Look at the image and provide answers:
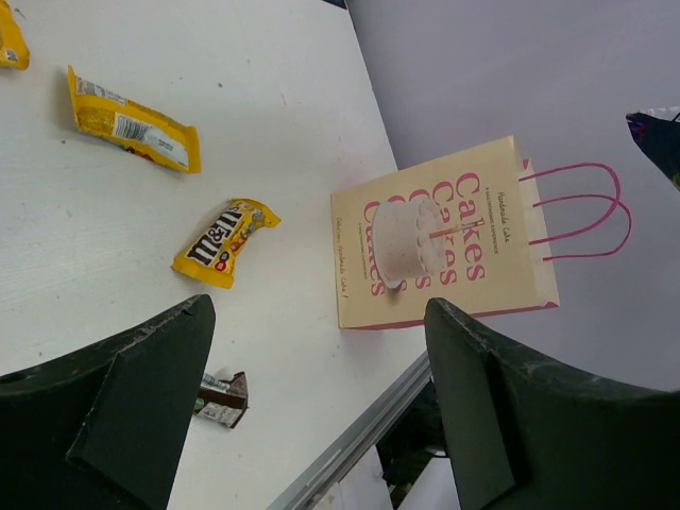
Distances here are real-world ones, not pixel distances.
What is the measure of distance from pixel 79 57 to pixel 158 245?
19.1 cm

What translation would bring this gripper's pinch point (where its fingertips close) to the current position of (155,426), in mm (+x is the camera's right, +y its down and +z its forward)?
(-39, 26, -45)

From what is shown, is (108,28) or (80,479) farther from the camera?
(108,28)

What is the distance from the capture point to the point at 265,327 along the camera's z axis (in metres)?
0.498

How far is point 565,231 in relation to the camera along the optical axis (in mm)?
737

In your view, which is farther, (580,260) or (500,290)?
(580,260)

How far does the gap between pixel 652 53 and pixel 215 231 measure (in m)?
0.681

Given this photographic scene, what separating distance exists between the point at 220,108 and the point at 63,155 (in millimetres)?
201

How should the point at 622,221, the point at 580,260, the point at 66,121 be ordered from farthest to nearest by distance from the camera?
1. the point at 580,260
2. the point at 622,221
3. the point at 66,121

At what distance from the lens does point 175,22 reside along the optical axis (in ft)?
1.586

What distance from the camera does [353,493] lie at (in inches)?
21.83

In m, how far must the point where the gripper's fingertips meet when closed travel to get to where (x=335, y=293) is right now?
0.462

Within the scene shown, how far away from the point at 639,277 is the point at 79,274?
80.3cm

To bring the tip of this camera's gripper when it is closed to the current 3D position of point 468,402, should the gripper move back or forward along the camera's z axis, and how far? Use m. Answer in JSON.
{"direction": "back", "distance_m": 0.048}

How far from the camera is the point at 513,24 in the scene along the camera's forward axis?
70.4 cm

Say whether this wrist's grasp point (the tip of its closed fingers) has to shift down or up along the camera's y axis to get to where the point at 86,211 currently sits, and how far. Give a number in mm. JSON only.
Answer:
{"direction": "up", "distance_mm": 59}

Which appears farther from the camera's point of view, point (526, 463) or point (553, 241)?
point (553, 241)

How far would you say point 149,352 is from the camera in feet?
0.331

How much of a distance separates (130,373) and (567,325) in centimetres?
84.3

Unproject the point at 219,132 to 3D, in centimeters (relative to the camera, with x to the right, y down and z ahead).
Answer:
(-13.6, -15.3, 50.3)

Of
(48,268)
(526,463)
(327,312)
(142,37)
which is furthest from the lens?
(327,312)

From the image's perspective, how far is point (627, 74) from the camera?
63.5 centimetres

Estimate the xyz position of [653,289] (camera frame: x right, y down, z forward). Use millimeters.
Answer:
(531, 50, 680)

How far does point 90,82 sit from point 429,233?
405 millimetres

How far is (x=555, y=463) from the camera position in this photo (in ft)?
0.207

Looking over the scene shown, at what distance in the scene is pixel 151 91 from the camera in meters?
0.442

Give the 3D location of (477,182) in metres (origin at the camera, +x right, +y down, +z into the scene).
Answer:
(0.176, -0.093, 0.504)
